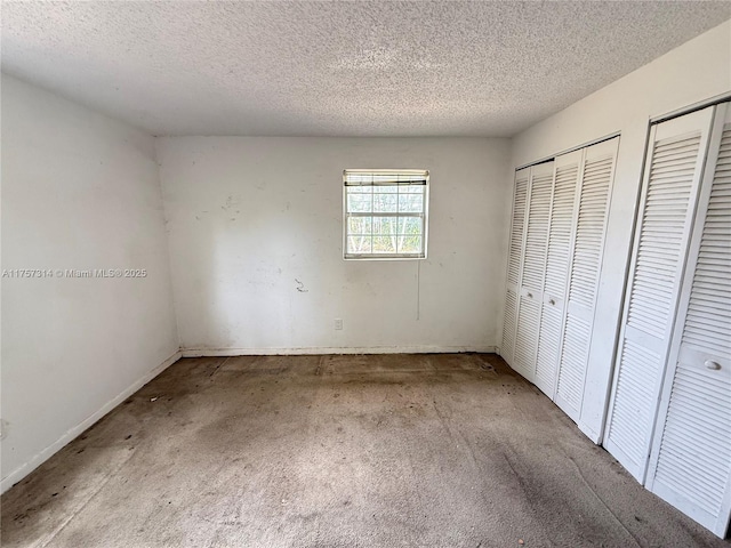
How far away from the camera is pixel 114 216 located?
232 cm

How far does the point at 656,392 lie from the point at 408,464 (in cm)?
138

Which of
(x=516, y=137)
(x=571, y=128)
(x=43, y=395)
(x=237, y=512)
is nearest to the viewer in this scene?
(x=237, y=512)

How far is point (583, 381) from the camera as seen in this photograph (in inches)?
79.5

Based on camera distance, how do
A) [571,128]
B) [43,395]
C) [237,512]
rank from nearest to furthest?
[237,512] < [43,395] < [571,128]

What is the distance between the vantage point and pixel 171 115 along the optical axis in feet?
7.51

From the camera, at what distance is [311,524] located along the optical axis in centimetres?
140

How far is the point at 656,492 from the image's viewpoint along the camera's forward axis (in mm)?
1537

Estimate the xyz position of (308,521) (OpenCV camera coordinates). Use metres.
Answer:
(-0.28, 1.20, 1.42)

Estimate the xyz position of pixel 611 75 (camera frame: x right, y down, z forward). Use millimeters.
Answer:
(1405, -1131, 1664)

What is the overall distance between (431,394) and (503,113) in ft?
7.67

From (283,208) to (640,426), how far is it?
3.10 metres

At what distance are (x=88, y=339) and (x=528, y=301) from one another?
11.5ft

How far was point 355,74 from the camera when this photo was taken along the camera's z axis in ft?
5.41

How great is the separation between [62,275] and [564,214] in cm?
348

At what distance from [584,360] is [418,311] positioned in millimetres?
1511

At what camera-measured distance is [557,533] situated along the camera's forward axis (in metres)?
1.36

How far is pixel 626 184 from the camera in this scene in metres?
1.67

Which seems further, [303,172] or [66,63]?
[303,172]

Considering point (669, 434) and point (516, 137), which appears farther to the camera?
point (516, 137)

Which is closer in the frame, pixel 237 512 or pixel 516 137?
pixel 237 512

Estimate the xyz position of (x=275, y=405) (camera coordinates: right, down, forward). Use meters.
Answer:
(-0.72, 1.06, 2.34)

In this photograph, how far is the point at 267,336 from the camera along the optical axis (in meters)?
3.17
